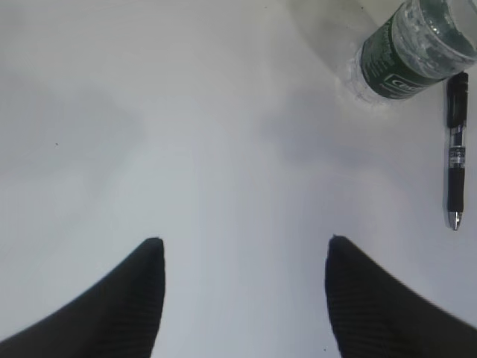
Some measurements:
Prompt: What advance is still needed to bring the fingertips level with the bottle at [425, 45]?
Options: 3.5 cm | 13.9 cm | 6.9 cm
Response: 13.9 cm

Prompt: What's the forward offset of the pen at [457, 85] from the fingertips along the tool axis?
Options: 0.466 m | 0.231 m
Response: 0.231 m

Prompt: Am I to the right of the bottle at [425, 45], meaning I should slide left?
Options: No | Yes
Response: No

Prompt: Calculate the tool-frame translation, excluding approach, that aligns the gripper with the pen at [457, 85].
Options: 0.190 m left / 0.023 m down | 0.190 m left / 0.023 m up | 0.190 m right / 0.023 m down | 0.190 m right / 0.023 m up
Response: 0.190 m right / 0.023 m up

